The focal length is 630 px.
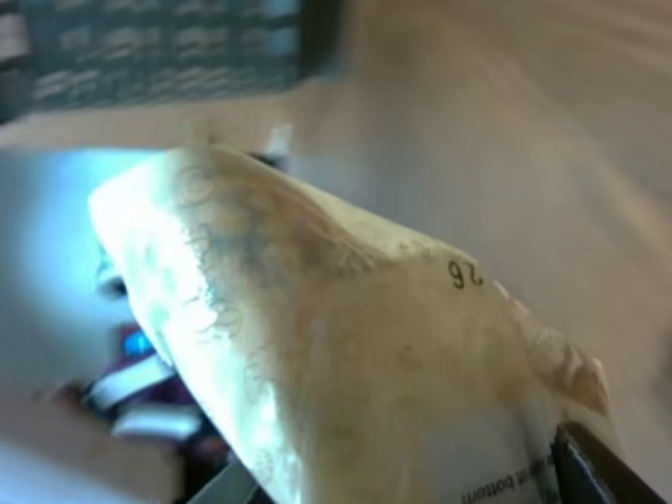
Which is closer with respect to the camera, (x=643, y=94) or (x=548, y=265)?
(x=643, y=94)

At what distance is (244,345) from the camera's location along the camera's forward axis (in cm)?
8.1

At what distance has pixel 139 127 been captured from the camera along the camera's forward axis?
895 mm

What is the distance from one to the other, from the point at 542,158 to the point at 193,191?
0.16m

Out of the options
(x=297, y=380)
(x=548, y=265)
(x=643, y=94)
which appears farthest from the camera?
(x=548, y=265)

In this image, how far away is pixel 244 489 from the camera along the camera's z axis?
7.4 centimetres

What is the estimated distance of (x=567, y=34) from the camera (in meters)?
0.20

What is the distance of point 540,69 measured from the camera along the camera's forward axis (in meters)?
0.21

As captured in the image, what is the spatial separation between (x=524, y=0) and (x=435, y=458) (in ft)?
0.64

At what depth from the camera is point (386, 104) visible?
0.41 metres

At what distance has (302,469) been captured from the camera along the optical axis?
77 millimetres

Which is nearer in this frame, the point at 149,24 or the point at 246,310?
the point at 246,310

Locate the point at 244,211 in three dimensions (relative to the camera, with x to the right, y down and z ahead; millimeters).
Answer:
(-12, -6, 89)

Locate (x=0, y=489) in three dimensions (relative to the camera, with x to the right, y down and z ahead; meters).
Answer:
(-0.193, 0.139, 0.405)

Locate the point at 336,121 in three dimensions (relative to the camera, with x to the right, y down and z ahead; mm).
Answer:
(2, -118, 570)

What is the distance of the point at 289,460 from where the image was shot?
0.08 meters

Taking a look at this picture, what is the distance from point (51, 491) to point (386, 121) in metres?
0.31

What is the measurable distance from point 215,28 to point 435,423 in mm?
449

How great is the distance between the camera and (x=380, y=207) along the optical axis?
42.9 cm

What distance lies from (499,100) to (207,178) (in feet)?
0.60

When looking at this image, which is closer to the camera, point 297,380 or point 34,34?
point 297,380

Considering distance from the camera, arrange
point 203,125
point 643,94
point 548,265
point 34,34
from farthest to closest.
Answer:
1. point 203,125
2. point 34,34
3. point 548,265
4. point 643,94

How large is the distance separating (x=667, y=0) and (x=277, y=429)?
14.7 cm
